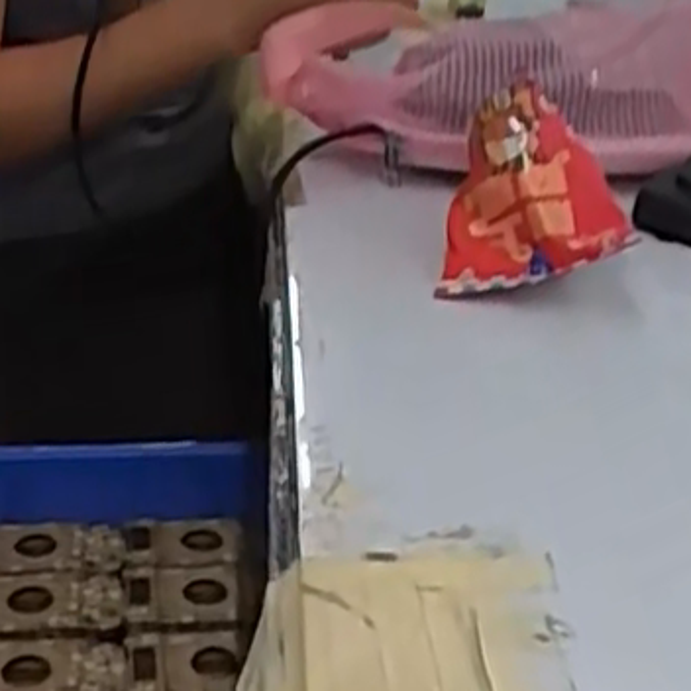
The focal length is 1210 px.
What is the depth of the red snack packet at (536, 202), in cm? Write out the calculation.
Edge pixels: (525, 79), (525, 285)
Real size ≈ 9.5 cm
Apparent size = 285 - 79 = 206 px
Distance = focal length × real size / apparent size = 1210 × 9.5 / 206 = 55.8 cm
